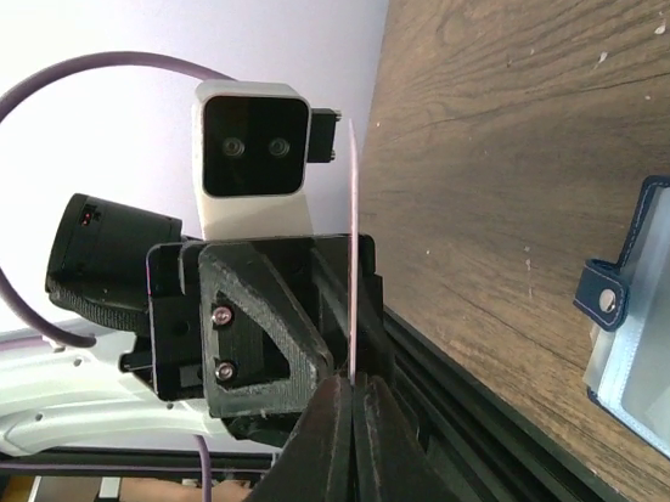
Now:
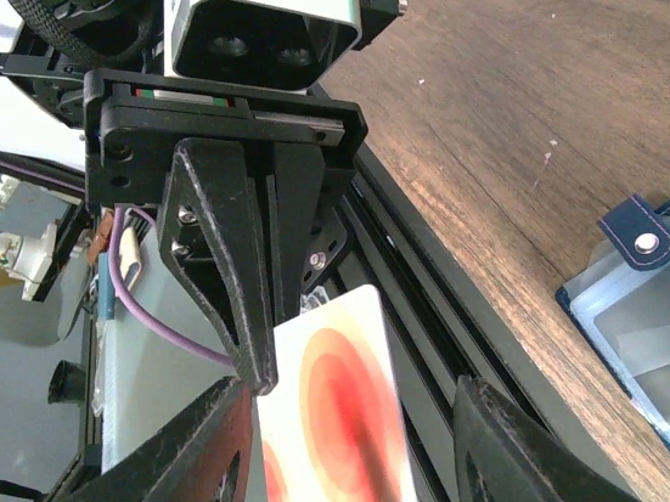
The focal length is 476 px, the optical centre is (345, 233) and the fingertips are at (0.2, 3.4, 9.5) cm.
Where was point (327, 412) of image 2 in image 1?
out of view
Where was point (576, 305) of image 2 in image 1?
[603, 396]
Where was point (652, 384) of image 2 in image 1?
out of view
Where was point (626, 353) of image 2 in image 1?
[663, 428]
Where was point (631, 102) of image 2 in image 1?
[561, 183]
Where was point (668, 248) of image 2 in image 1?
[621, 296]
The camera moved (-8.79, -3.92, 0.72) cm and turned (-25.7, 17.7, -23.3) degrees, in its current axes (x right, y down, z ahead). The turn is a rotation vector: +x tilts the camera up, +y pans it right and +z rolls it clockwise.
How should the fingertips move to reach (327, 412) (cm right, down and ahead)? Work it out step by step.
Same point in image 1: out of view, so can't triangulate
Depth by eye ≈ 11.3 cm
Right of the camera = (x - centre x) * depth / focal length = (327 - 345) * 11.3 / 476 = -0.4 cm
Down from the camera = (y - centre y) * depth / focal length = (412 - 233) * 11.3 / 476 = 4.2 cm
From the fingertips = (right, down, depth) - fingertips = (-0.4, 4.2, 11.3) - (0.2, 3.4, 9.5) = (-0.6, 0.8, 1.8) cm
If I closed now, would that point be between the fingertips? maybe
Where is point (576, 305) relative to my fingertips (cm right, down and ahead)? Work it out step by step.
Same point in image 1: (603, 396)
Lens distortion: small
With the camera's turn undone = (603, 396) rotated by (25.7, -17.7, 23.3) degrees = (395, 223)
Parallax in x = 395 - 576 = -181 px
Pixels from centre = 395 - 345 = 50 px
Depth = (focal length * move right - pixels from centre * move ahead) / parallax = (476 * (-8.79) - 50 * 0.72) / (-181) = (-4184.04 - 36) / (-181) = -4220.04 / (-181) = 23.3 cm
Right of the camera = (x - centre x) * depth / focal length = (576 - 345) * 23.3 / 476 = 11.3 cm
Down from the camera = (y - centre y) * depth / focal length = (305 - 233) * 23.3 / 476 = 3.5 cm
From the fingertips = (right, down, depth) - fingertips = (11.3, 3.5, 23.3) - (0.2, 3.4, 9.5) = (11.1, 0.1, 13.8) cm
If I closed now, would that point be between the fingertips? no
